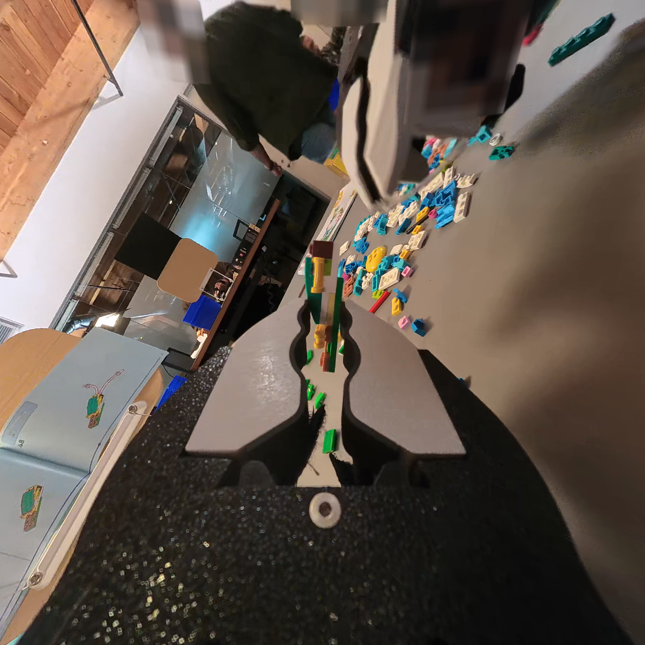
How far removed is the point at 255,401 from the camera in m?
0.075

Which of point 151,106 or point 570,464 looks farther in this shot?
point 151,106

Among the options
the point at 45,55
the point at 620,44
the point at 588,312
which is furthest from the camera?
the point at 45,55

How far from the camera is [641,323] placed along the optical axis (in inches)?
3.58

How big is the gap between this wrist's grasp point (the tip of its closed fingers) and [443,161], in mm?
213

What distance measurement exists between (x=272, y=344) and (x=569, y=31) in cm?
29.8

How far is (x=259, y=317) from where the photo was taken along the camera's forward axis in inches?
70.95

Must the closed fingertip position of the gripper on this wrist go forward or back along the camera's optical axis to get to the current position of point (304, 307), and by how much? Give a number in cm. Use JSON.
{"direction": "back", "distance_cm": 2.4}

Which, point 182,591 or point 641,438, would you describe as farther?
point 641,438

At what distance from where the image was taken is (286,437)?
6.9cm

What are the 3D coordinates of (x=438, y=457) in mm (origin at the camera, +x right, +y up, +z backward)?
(27, -31, -63)

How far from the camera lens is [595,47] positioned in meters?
0.162

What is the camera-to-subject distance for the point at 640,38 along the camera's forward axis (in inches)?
5.46

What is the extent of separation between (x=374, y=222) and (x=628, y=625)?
35.6 cm

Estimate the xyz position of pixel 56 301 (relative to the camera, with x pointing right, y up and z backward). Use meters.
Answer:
(-3.088, 0.244, -3.139)

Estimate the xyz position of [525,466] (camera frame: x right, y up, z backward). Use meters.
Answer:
(0.045, -0.032, -0.060)

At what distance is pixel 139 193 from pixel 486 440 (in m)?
4.386

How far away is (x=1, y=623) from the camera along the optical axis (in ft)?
0.960

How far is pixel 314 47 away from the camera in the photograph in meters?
1.299

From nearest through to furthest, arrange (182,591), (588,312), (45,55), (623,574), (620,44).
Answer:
1. (182,591)
2. (623,574)
3. (588,312)
4. (620,44)
5. (45,55)

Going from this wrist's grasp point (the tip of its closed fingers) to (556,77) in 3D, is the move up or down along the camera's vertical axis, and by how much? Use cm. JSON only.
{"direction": "up", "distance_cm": 15.3}

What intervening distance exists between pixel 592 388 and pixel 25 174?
458.8 cm

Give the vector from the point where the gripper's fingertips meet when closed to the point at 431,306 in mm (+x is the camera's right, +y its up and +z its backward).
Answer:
(75, 2, -43)

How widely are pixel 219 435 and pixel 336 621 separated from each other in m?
0.042

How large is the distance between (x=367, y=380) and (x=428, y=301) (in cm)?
12.9

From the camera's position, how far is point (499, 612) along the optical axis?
0.128 feet

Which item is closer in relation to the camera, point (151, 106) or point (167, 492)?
point (167, 492)
